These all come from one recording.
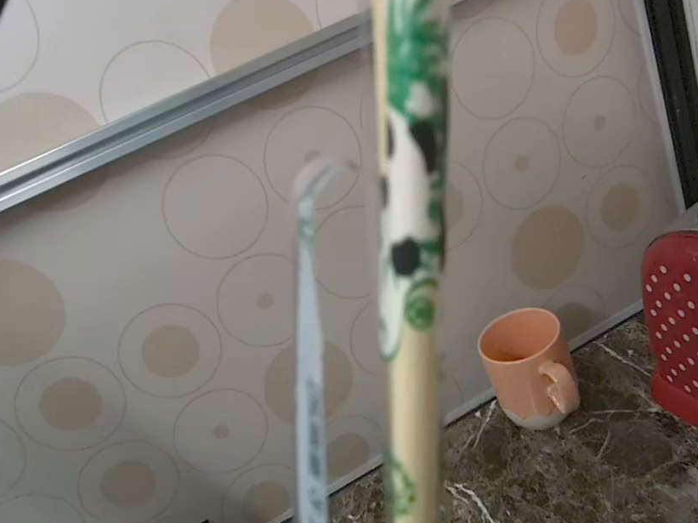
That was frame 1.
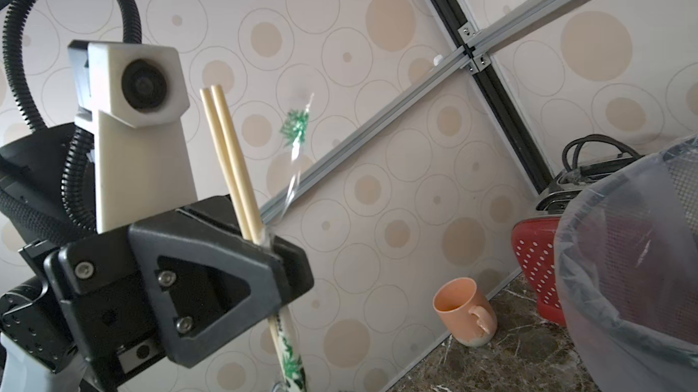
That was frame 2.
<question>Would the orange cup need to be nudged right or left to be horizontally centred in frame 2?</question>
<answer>left</answer>
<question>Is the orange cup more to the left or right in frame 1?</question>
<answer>right</answer>
